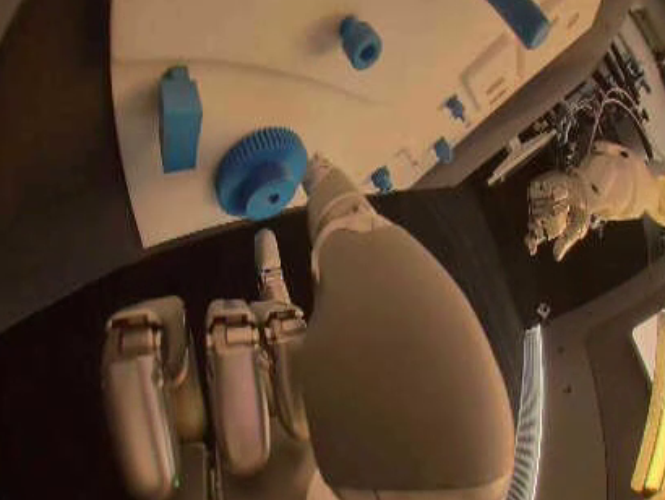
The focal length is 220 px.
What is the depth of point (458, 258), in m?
1.269
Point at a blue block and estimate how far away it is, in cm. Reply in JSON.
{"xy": [180, 117], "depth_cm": 5.1}
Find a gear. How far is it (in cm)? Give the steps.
Position in the image: (260, 174)
Opposite edges: (232, 214), (289, 129)
Size in pixels = √((289 − 232)² + (214 − 129)²) = 102 px
Real size ≈ 5.3 cm
Distance = focal length × real size ÷ size in pixels = 220 × 5.3 ÷ 102 = 11.4 cm
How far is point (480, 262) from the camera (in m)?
1.538
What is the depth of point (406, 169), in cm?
27.5
